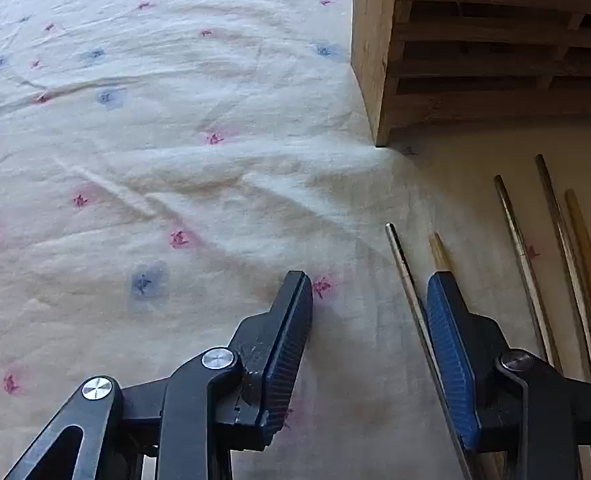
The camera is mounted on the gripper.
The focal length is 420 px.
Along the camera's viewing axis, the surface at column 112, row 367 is one hundred nineteen millimetres out.
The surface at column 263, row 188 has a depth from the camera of one hundred forty-eight millimetres.
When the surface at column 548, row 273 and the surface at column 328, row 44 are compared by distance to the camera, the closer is the surface at column 548, row 273.
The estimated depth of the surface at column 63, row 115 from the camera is one hundred seventy millimetres.
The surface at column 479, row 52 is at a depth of one hundred nineteen millimetres.
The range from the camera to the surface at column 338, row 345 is one hundred twenty-one millimetres.
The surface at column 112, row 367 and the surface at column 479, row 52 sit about one hundred fifty-eight millimetres from each other.
